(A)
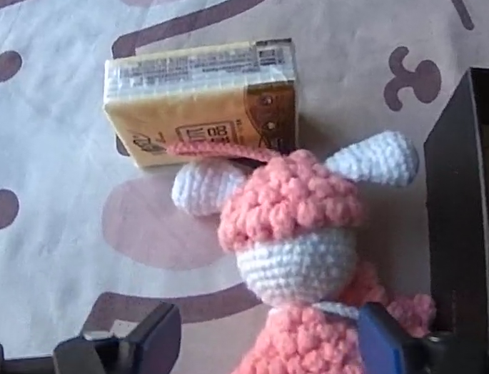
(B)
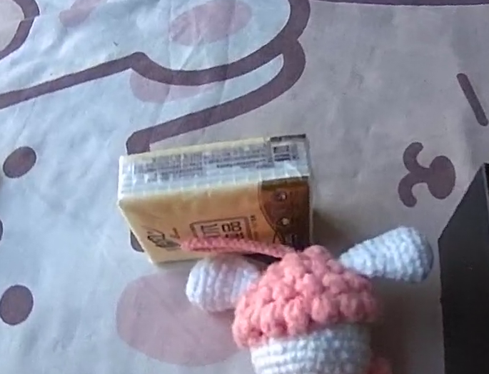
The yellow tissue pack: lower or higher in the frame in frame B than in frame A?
lower
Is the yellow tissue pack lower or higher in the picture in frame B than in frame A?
lower
